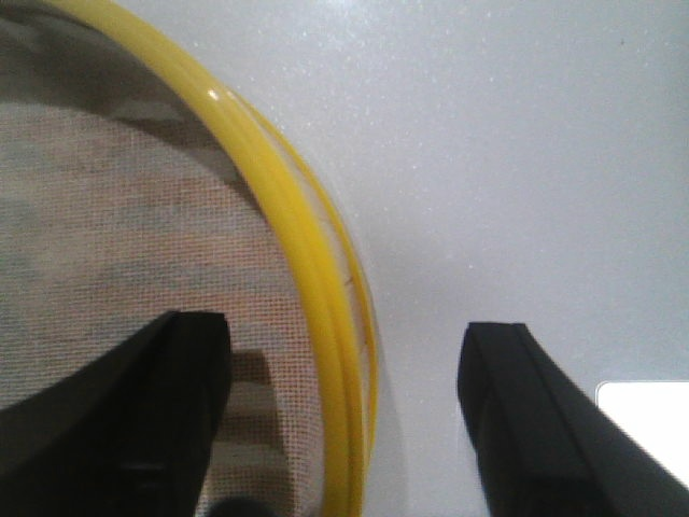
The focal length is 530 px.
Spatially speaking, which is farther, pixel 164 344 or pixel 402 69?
pixel 402 69

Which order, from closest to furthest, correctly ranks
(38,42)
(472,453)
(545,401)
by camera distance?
(545,401) < (38,42) < (472,453)

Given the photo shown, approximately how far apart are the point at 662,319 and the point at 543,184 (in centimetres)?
5.2

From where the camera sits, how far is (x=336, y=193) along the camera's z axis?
0.168m

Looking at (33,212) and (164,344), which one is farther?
(33,212)

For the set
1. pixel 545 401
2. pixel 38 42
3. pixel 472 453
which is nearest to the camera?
pixel 545 401

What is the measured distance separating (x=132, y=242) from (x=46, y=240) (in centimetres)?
2.5

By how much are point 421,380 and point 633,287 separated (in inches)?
2.71

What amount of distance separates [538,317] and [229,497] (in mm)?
103

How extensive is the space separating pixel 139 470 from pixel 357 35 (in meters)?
0.141

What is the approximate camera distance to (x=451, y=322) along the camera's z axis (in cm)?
16.3

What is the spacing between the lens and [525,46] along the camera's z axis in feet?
0.539

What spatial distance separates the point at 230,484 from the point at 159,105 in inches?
4.21

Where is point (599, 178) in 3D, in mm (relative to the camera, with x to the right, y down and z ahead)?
(76, -17, 160)

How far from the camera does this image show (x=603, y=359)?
0.158 metres

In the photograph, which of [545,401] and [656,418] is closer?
[545,401]

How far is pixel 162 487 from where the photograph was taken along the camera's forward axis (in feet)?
0.233

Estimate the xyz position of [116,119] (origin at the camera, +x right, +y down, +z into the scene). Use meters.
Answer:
(-0.064, -0.032, 0.149)

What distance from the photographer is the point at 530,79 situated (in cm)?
16.3

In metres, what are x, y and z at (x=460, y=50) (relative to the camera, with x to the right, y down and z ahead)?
(0.036, -0.058, 0.166)

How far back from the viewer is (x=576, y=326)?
0.159 meters

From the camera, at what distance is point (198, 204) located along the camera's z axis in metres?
0.150

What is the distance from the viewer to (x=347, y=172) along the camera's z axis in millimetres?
168
